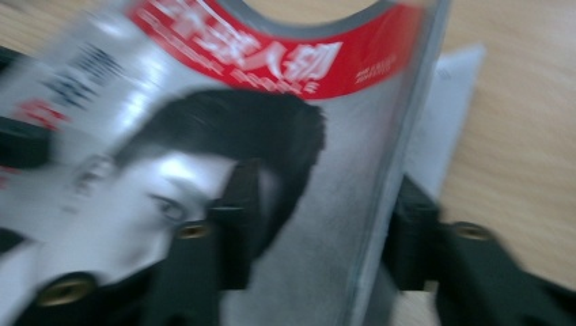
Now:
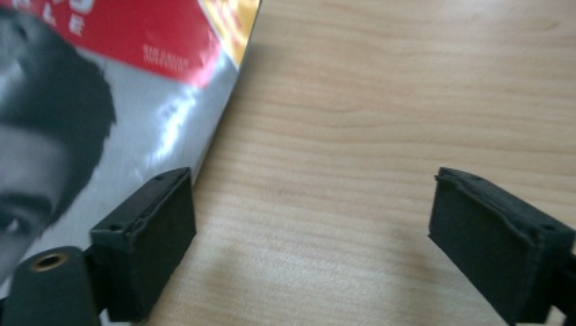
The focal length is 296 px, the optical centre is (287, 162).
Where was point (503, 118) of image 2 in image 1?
out of view
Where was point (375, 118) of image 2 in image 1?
[552, 163]
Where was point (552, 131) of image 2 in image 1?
out of view
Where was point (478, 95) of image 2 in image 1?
out of view
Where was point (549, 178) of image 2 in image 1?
out of view
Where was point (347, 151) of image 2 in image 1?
[517, 191]
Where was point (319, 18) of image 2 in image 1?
[487, 41]
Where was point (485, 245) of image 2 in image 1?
on the gripper
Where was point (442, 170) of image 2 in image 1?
on the gripper
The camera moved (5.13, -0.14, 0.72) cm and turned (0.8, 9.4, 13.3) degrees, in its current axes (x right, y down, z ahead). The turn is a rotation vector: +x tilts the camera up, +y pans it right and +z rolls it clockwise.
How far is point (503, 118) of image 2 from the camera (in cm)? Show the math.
Match in image 1: out of view, so can't triangulate
Depth ≈ 13.8 cm
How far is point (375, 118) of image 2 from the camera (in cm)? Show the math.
Match in image 1: (552, 163)
Lens distortion: small
Corrected for the turn = (552, 163) rotated by (-0.8, -9.4, -13.3) degrees = (470, 118)
Parallax in x = 470 − 375 = 95 px
Pixels from centre = 470 − 287 = 183 px
Depth = (focal length × move right − pixels from centre × move ahead) / parallax = (296 × 5.13 − 183 × 0.72) / 95 = (1518.48 − 131.76) / 95 = 1386.72 / 95 = 14.6 cm
